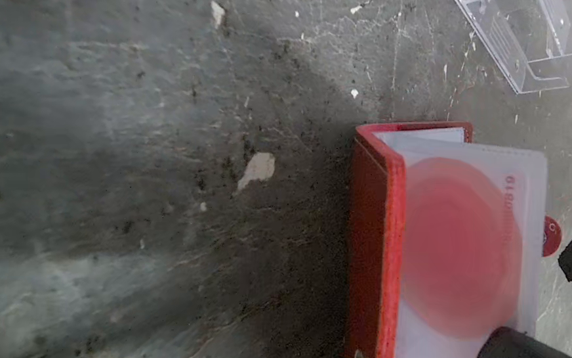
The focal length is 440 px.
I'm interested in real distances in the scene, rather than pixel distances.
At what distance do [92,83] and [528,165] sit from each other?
0.103 m

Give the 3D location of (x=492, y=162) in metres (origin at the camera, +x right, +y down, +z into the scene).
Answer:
(0.059, -0.004, 0.115)

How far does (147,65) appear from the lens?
103 millimetres

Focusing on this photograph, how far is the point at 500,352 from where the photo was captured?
112 mm

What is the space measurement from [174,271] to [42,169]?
0.114 ft

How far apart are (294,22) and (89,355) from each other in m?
0.090

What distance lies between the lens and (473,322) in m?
0.123

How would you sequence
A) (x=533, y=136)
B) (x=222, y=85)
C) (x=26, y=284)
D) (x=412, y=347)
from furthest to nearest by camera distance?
(x=533, y=136), (x=412, y=347), (x=222, y=85), (x=26, y=284)

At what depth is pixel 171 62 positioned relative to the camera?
10.6 cm

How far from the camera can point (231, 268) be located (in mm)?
124

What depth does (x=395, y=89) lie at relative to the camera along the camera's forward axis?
16.4cm

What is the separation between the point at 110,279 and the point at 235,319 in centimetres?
3.6

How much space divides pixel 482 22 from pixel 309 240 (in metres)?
0.144

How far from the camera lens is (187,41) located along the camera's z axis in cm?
10.8

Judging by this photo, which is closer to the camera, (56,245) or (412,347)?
(56,245)

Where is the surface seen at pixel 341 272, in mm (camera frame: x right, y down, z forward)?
(21, 30, 154)

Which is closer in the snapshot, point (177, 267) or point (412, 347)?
point (177, 267)

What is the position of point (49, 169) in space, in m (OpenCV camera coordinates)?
(-0.042, -0.002, 0.094)

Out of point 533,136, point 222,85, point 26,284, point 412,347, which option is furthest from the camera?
point 533,136

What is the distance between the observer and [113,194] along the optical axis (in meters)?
0.102

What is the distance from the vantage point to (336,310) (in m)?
0.154

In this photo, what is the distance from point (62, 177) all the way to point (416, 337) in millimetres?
103

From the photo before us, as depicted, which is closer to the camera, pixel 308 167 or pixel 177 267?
pixel 177 267
